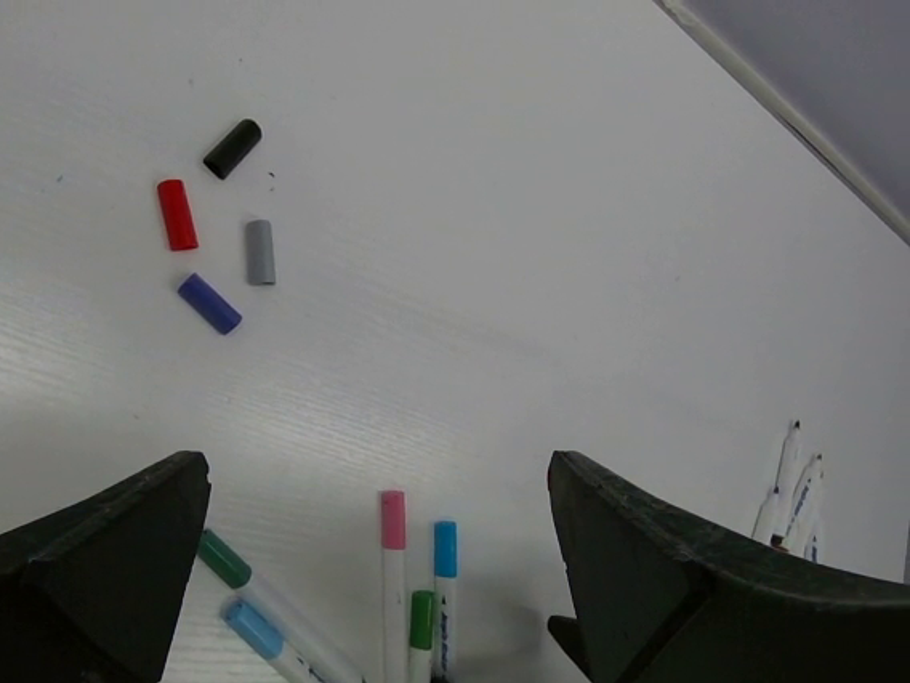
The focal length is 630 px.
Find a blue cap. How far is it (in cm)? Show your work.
Location: (242, 618)
Edges: (229, 605), (279, 652)
Size in pixels = sqrt((279 - 229)**2 + (652 - 605)**2) = 69 px
Physical size ~ 3.4 cm
Distance from the camera = focal length * physical size / size in pixels = 630 * 3.4 / 69 = 31.0 cm
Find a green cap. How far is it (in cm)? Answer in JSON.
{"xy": [217, 553], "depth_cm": 28.8}
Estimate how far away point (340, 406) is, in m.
0.328
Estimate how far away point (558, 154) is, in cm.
41.3
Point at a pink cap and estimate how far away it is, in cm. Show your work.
Location: (391, 501)
Edges: (393, 491), (393, 549)
Size in pixels = 549 - 491 = 58 px
Physical size ~ 3.1 cm
Distance from the camera = focal length * physical size / size in pixels = 630 * 3.1 / 58 = 33.7 cm
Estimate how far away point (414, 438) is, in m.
0.351
